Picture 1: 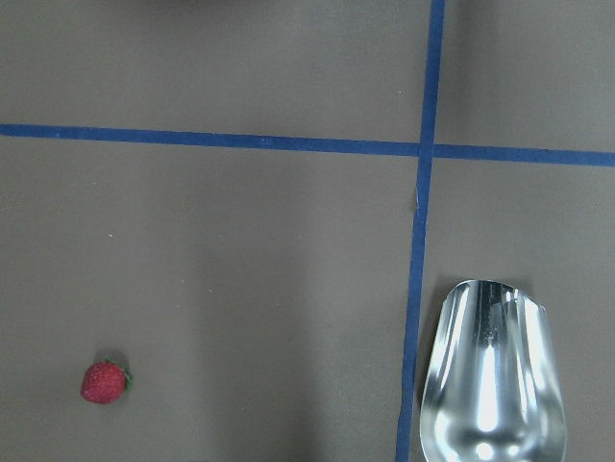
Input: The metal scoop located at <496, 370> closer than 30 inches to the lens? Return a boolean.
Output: true
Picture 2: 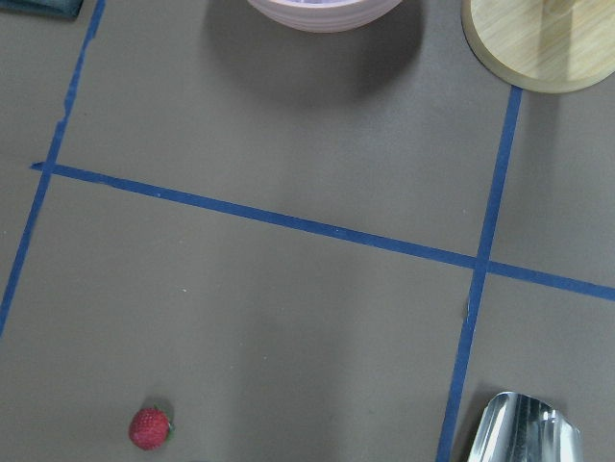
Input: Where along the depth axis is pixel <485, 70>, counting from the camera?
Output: approximately 15.4 inches
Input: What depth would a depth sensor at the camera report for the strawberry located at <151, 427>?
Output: approximately 13.9 inches
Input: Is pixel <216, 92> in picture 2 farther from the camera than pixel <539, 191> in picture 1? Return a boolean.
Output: true
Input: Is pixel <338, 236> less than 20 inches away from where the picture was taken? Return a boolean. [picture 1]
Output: true
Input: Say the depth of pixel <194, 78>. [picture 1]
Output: approximately 13.4 inches
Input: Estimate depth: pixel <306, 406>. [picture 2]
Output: approximately 14.5 inches
